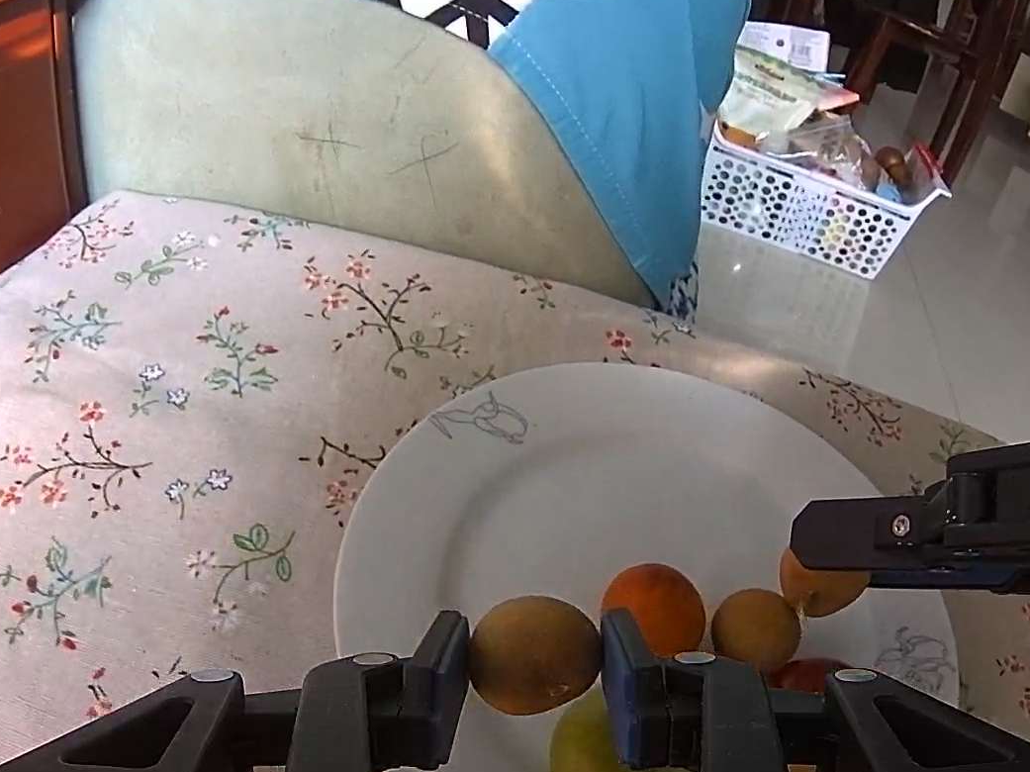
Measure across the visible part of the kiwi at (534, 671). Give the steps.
True size ≈ 2.4 cm
Opposite edges: (534, 596), (534, 713)
Size in the image = 713 - 596 = 117 px
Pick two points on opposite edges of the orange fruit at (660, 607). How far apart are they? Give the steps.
True size ≈ 3.1 cm
Opposite edges: (616, 576), (703, 637)
Size in the image = √((703 - 616)² + (637 - 576)²) = 106 px
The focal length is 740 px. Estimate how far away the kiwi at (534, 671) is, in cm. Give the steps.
Distance = focal length · true size / size in the image = 740 · 2.4 / 117 = 15.2 cm
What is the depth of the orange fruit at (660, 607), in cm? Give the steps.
Distance = focal length · true size / size in the image = 740 · 3.1 / 106 = 21.6 cm
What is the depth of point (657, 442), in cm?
27.5
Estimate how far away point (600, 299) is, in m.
0.332
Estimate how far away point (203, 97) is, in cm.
30.5
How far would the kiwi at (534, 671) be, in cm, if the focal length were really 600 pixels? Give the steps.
Distance = focal length · true size / size in the image = 600 · 2.4 / 117 = 12.3 cm
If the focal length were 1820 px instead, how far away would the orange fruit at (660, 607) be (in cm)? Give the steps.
Distance = focal length · true size / size in the image = 1820 · 3.1 / 106 = 53.2 cm
